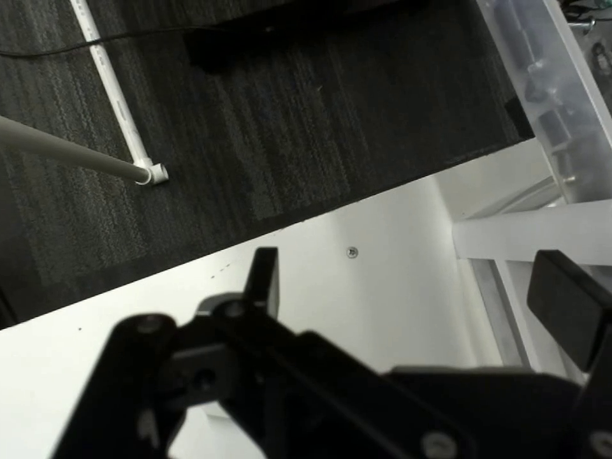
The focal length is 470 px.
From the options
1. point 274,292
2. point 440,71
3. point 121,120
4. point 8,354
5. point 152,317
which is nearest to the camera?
point 152,317

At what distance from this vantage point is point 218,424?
319mm

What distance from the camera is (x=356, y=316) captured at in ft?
1.07

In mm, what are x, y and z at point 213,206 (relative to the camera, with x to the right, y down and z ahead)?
(-218, -53, 1109)

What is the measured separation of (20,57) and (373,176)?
85.8 centimetres

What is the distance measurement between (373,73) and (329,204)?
33.9cm

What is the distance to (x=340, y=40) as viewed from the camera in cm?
114.0

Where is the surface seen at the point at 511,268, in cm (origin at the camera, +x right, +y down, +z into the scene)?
(12.0, 2.3, 27.0)

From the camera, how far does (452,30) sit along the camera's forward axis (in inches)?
45.68

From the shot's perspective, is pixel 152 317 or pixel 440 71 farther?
pixel 440 71

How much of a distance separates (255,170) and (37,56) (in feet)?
1.83

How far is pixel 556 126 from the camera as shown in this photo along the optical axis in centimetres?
20.8

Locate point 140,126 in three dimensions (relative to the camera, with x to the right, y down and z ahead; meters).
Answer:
(-0.385, -0.240, 1.103)

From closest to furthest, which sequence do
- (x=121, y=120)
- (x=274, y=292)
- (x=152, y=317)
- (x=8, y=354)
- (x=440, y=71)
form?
(x=152, y=317) < (x=274, y=292) < (x=8, y=354) < (x=121, y=120) < (x=440, y=71)

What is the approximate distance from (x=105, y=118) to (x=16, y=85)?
0.21 m

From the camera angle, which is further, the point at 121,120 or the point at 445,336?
the point at 121,120

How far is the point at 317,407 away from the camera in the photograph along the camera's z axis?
0.08 meters

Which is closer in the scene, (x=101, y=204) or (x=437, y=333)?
(x=437, y=333)

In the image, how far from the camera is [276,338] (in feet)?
0.32

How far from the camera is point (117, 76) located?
43.40 inches

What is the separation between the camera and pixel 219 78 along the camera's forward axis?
1118 mm

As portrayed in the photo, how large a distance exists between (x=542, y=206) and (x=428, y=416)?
20.9 cm
